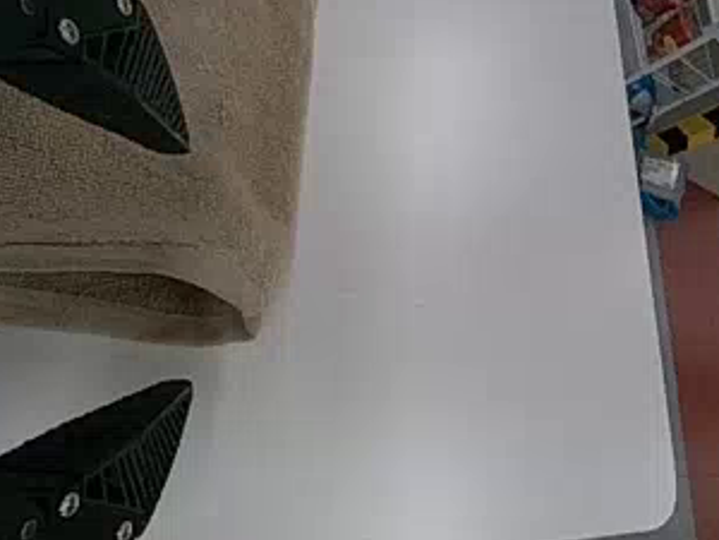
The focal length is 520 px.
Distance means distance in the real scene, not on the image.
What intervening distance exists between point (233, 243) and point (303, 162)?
7.3 cm

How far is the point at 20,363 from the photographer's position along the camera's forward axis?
0.210 m

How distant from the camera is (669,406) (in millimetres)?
1883

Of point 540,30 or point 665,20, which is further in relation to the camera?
point 665,20

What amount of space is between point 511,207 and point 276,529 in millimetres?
264

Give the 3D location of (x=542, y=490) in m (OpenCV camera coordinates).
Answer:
(0.119, 0.144, 0.332)

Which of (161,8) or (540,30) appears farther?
(540,30)

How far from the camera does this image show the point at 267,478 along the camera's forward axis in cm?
24.5

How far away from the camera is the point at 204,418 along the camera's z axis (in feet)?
0.784

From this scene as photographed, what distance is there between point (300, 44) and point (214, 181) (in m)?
0.105

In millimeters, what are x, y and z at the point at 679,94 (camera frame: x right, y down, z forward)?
(1095, -599, 1703)

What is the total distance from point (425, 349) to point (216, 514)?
0.142 meters

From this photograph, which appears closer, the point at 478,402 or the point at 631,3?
the point at 478,402

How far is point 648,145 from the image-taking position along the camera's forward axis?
2209 mm

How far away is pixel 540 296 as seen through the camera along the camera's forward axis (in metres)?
0.374

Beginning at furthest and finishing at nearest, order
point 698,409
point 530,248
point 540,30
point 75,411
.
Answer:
point 698,409
point 540,30
point 530,248
point 75,411

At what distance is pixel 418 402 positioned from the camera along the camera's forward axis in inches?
11.77

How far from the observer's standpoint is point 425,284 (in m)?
0.321

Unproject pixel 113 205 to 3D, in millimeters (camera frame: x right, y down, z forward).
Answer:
(-104, -27, 225)

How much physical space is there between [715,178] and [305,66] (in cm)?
271.2

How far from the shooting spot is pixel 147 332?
0.227 m

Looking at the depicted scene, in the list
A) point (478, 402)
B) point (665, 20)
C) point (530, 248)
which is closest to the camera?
point (478, 402)

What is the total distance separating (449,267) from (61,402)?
22.1 centimetres
